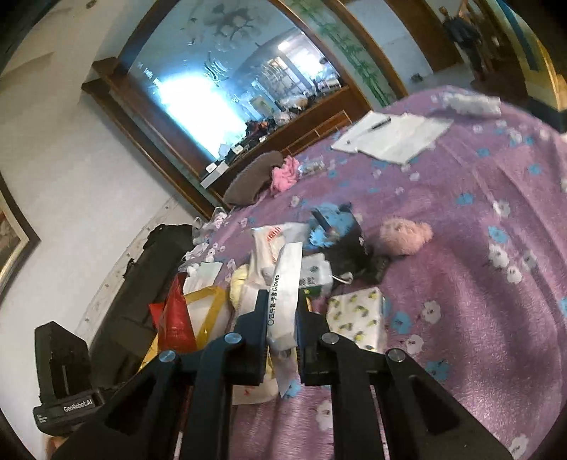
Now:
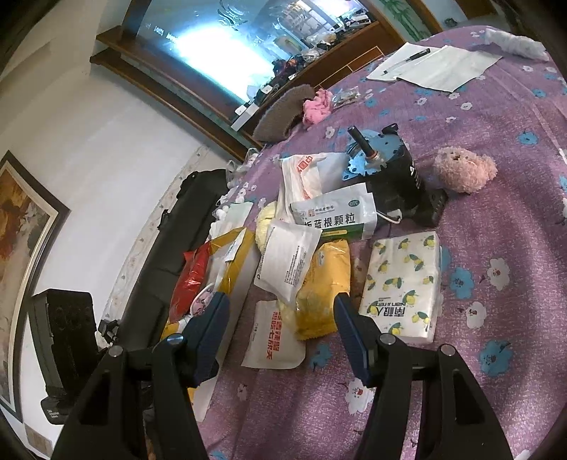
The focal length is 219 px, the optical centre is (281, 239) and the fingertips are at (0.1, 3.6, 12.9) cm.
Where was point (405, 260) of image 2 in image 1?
[354, 310]
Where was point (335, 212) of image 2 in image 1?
[299, 276]
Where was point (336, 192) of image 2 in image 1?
[300, 260]
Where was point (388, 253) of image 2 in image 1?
[341, 306]
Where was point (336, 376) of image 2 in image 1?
[307, 404]
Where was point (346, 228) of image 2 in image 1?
[308, 289]
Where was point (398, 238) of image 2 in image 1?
[348, 294]
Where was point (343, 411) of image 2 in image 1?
[316, 430]
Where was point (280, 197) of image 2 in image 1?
[252, 262]
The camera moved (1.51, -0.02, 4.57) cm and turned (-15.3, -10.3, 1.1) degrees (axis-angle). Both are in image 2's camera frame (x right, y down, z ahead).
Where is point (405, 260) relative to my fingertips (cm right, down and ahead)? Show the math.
Match in image 1: (354, 310)
Lens distortion: too large to triangulate
Depth by eye ≈ 12.5 cm
Right of the camera ≈ 8.0 cm
Down from the camera ≈ 1.4 cm
Offset = (right, down, depth) - fingertips = (8.0, 1.4, 12.5) - (0.1, 3.6, 12.9) = (7.9, -2.2, -0.4) cm
Between the fingers? no
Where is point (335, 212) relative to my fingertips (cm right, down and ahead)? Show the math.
Match in image 1: (299, 276)
Lens distortion: small
Without the rotation = (299, 276) rotated by (15.3, 10.3, -1.1) degrees = (340, 216)
Parallax in x = 340 - 335 = 5 px, too small to triangulate
Depth by eye ≈ 17.2 cm
Right of the camera ≈ 4.4 cm
Down from the camera ≈ -2.2 cm
Offset = (right, down, depth) - fingertips = (4.4, -2.2, 17.2) - (0.1, 3.6, 12.9) = (4.3, -5.8, 4.3) cm
Between the fingers? no
